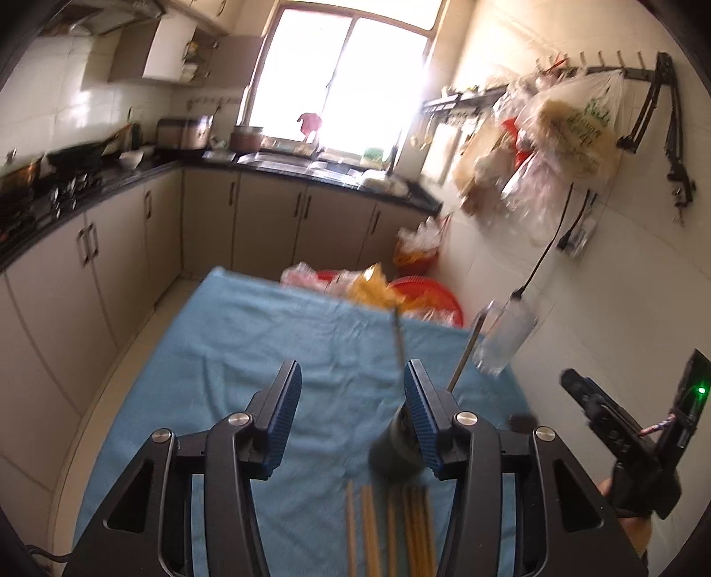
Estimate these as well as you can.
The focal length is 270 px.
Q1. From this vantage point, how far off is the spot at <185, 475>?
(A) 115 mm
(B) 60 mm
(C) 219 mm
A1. B

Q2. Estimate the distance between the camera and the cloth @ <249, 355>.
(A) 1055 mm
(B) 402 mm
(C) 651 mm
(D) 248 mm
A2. B

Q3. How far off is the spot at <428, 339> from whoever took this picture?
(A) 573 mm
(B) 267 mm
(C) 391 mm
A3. A

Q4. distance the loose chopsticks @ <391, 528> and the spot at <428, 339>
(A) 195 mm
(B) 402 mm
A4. B

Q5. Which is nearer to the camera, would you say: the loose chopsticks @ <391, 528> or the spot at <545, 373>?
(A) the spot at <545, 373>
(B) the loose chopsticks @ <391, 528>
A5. B

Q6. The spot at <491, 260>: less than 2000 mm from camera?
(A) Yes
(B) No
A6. A

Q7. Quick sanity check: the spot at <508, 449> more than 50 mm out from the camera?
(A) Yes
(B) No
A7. A

